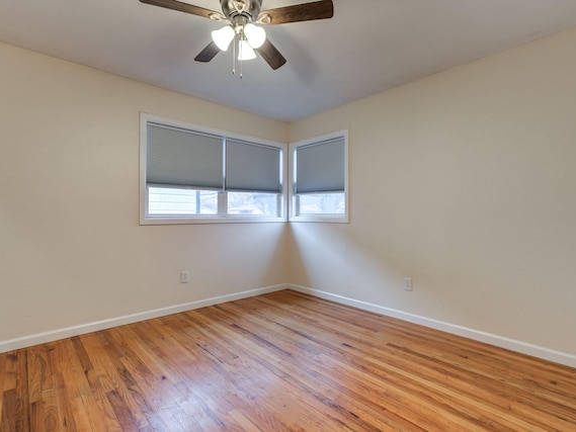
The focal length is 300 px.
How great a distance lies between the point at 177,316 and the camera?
329cm

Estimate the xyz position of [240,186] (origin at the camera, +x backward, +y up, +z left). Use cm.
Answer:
(-403, 39, 64)

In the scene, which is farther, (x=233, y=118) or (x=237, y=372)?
(x=233, y=118)

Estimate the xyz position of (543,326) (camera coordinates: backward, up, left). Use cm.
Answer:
(-231, -86, -199)

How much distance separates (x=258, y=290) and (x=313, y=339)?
1588 mm

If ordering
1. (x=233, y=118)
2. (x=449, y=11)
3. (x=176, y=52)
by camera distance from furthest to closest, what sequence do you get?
1. (x=233, y=118)
2. (x=176, y=52)
3. (x=449, y=11)

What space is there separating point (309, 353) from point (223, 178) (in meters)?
2.36

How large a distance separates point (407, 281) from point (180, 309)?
2.51 metres

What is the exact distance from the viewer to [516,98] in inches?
95.5

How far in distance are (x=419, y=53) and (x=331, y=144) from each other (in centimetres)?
157

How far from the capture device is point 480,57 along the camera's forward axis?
2570mm

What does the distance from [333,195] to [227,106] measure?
1774 mm

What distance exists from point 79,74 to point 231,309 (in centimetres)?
280

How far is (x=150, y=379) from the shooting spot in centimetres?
203

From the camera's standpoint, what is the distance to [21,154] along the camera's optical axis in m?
2.51

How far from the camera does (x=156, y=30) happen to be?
2259mm

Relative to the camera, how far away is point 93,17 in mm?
2121

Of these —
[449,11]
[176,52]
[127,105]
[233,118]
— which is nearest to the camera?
[449,11]

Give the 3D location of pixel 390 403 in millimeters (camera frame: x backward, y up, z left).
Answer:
(-1768, -1109, -606)

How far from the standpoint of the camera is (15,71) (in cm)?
249

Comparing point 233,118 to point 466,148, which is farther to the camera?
point 233,118

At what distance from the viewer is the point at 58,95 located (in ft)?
8.76

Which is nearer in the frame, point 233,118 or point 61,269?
point 61,269
